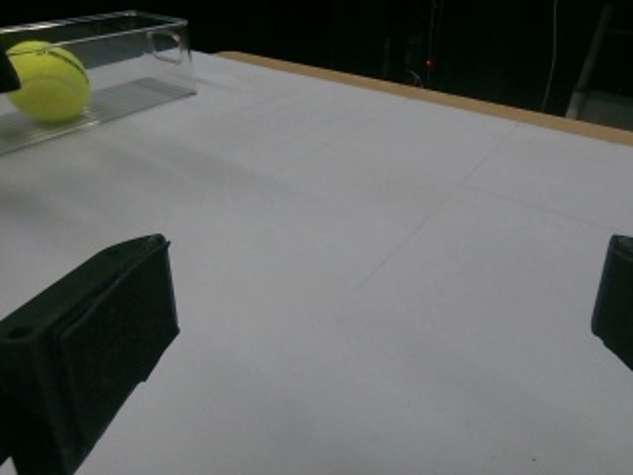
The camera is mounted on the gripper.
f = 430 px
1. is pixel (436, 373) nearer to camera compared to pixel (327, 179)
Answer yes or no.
Yes
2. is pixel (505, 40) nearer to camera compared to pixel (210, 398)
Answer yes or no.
No
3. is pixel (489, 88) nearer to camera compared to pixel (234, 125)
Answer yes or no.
No
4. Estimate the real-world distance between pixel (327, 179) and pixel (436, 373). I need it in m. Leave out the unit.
0.175
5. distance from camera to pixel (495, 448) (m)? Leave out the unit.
0.149
